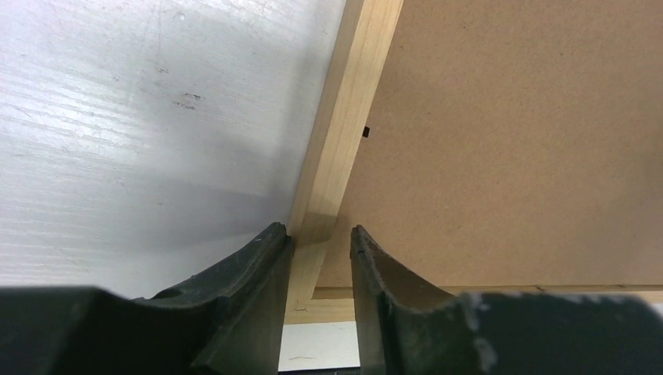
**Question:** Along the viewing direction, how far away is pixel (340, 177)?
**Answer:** About 141 mm

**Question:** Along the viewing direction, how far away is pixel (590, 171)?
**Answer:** About 216 mm

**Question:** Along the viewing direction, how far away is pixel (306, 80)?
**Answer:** About 134 mm

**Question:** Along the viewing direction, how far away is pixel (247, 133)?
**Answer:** About 134 mm

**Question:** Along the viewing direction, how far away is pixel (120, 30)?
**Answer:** About 107 mm

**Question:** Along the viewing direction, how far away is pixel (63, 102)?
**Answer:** About 109 mm

